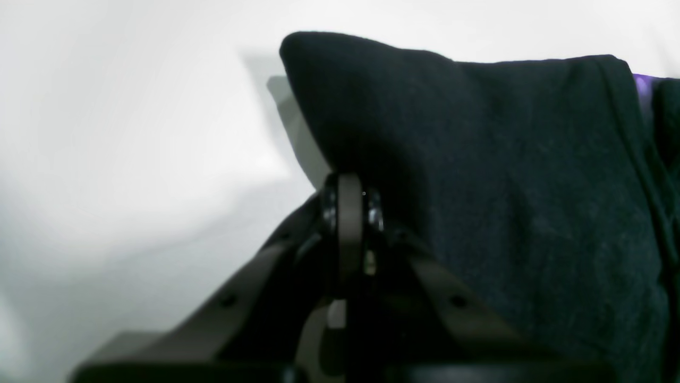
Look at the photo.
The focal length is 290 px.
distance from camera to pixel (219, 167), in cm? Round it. 12
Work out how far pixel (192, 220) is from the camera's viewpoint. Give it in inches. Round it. 4
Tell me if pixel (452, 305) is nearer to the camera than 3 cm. Nope
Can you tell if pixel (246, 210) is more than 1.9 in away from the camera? Yep
